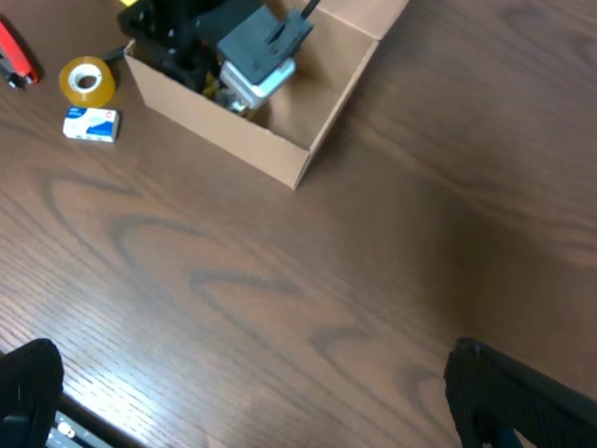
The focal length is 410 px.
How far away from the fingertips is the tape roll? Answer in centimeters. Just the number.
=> 43.9
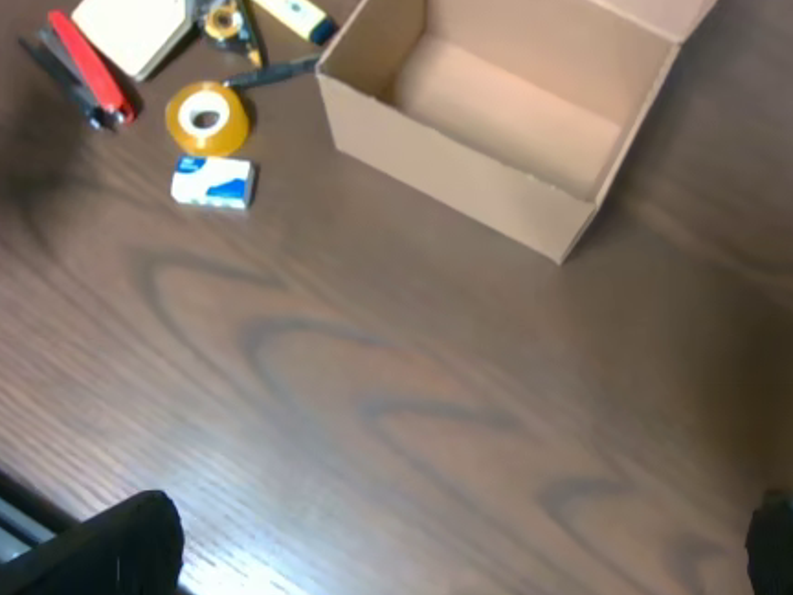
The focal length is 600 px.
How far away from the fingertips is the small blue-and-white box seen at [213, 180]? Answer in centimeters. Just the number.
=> 39.8
